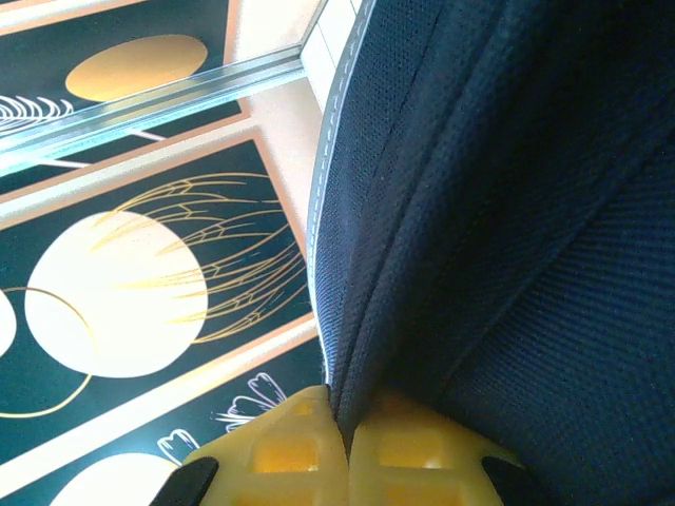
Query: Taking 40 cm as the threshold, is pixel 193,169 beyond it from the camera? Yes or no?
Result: yes
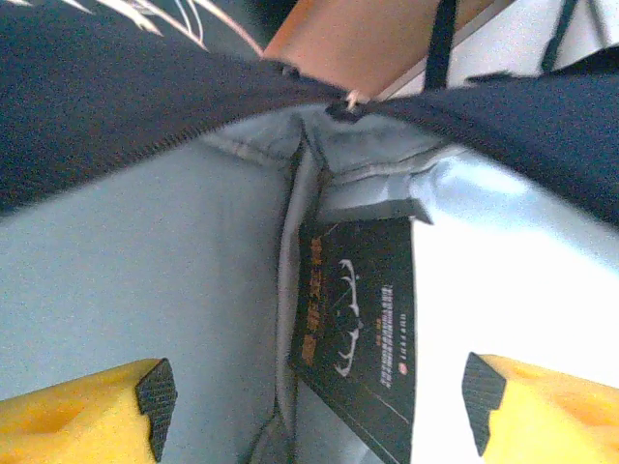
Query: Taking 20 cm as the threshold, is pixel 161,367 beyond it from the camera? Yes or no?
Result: no
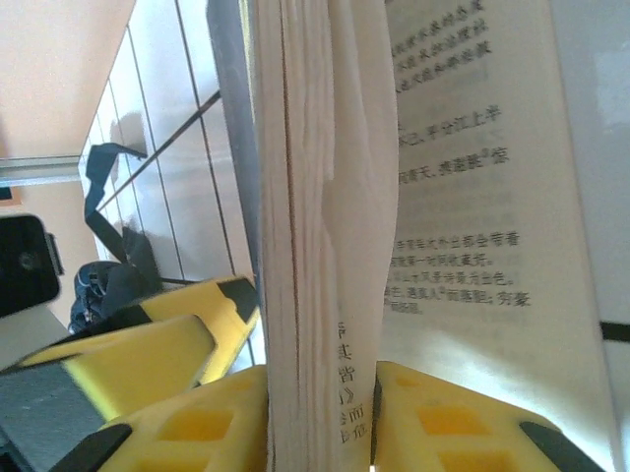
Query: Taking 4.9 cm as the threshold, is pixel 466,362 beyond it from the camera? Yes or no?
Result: yes
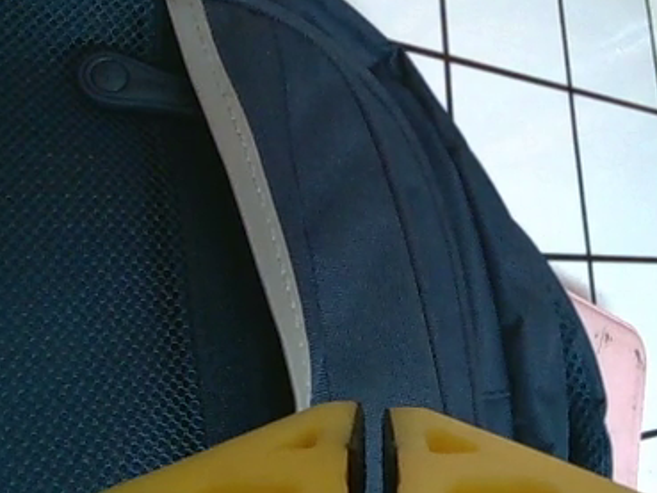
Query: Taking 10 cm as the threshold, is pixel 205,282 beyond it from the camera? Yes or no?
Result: yes
